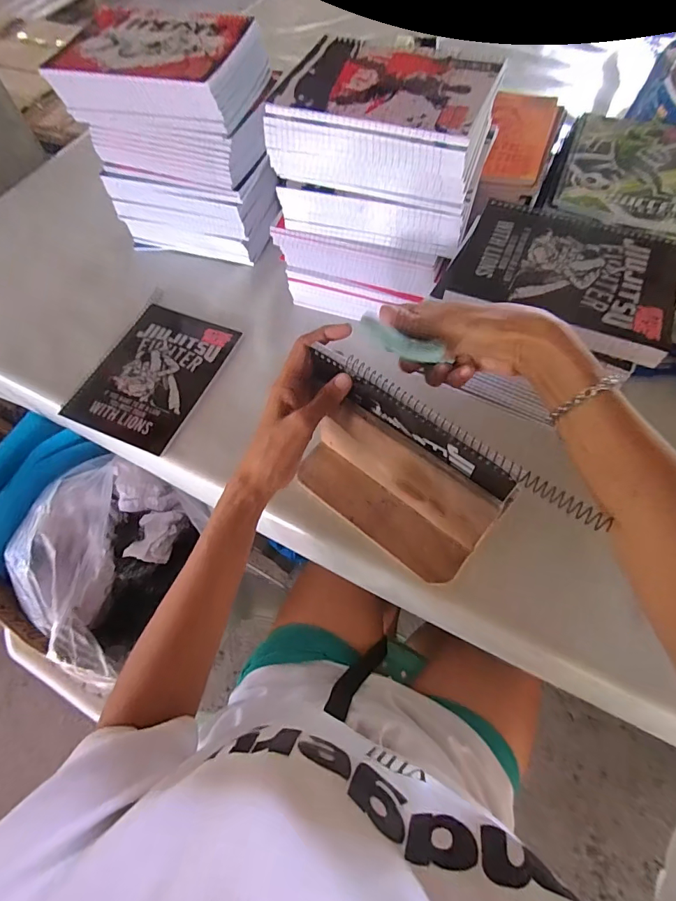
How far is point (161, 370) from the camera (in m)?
0.552
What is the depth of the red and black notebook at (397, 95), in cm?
42.6
